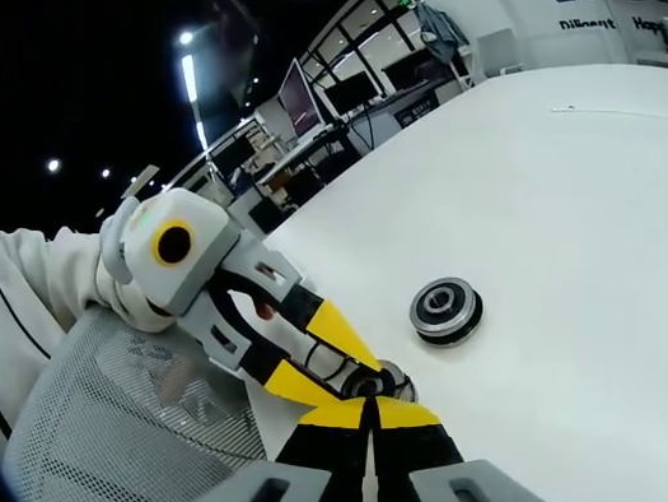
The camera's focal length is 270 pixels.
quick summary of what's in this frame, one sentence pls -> Grippers with yellow-tipped fingers are working on a small round metal-and-black part at the edge of a white table, with a similar part lying nearby and office desks and monitors in the background.
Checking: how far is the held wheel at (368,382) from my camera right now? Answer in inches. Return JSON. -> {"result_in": 5.3}
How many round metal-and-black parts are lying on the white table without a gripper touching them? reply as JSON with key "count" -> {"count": 1}
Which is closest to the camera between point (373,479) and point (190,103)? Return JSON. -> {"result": "point (373,479)"}
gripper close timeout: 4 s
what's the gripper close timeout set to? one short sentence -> The gripper close timeout is 4 s.
